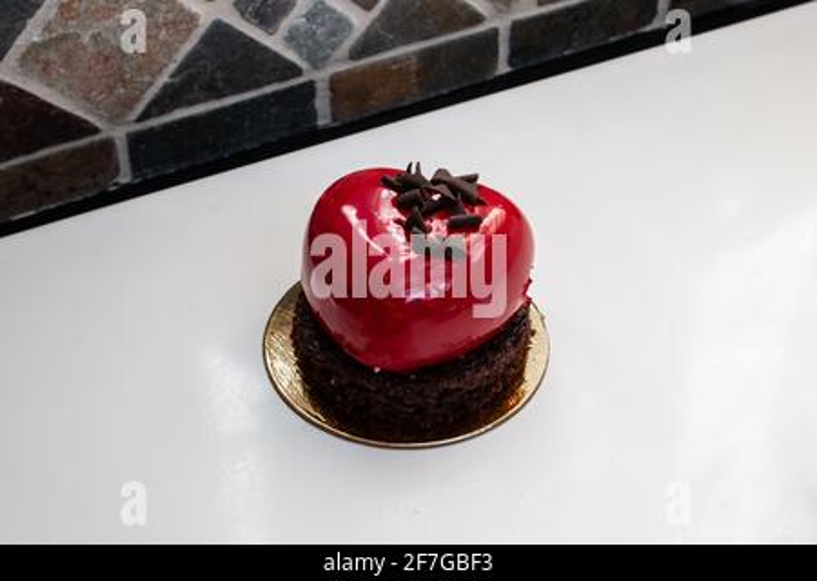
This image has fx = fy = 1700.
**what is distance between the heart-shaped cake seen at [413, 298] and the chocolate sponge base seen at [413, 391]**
0.033m

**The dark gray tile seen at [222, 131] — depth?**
0.661m

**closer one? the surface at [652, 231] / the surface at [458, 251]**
the surface at [458, 251]

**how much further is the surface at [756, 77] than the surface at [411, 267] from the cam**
0.192m

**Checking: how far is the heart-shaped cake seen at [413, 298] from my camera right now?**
0.514m

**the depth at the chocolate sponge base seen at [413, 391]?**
0.531m

